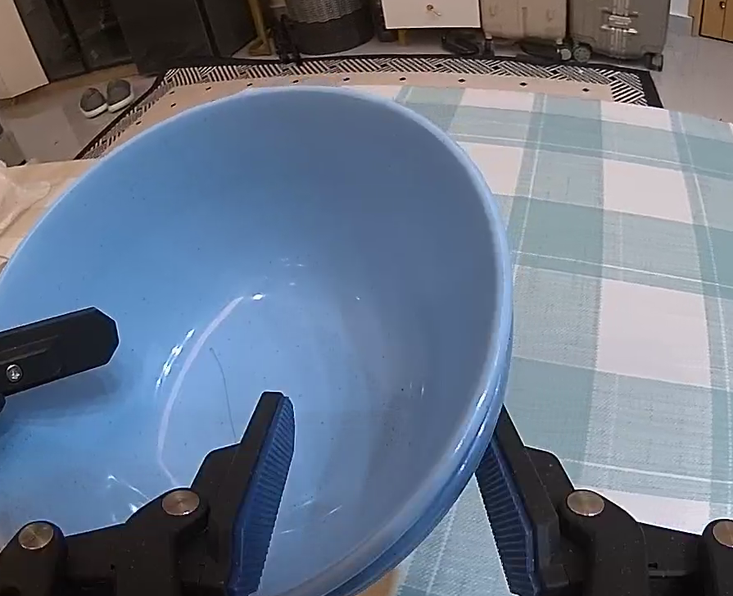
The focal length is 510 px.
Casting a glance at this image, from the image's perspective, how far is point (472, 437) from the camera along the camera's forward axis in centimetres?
9.0

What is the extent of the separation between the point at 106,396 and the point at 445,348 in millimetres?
126

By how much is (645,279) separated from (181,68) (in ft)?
7.270

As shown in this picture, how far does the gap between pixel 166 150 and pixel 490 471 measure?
0.158 meters

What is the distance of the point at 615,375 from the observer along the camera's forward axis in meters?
0.268

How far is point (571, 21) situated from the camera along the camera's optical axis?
4.581ft

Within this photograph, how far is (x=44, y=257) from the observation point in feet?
0.524

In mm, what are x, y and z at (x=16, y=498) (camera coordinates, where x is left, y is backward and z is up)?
(107, -117, -62)

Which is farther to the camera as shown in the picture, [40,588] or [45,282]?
[45,282]

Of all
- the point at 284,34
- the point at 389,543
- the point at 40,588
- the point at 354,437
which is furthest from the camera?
the point at 284,34

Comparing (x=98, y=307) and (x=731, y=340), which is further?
(x=731, y=340)

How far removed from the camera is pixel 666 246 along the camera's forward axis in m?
0.325

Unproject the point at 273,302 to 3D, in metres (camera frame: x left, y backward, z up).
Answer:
(0.036, -0.192, -0.002)

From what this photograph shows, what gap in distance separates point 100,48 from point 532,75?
2.120 m

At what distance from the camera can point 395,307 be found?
0.532 feet

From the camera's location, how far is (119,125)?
1.750 m

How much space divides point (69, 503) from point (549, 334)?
0.270 metres

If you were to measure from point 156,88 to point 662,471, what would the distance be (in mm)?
2255

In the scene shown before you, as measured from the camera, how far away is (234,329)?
19.2 centimetres

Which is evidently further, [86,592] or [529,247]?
[529,247]

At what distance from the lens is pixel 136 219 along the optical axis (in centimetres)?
18.0

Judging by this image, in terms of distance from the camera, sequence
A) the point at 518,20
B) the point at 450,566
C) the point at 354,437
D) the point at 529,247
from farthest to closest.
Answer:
the point at 518,20
the point at 529,247
the point at 450,566
the point at 354,437

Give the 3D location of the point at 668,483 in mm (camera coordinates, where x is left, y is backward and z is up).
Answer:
(-159, -219, -100)
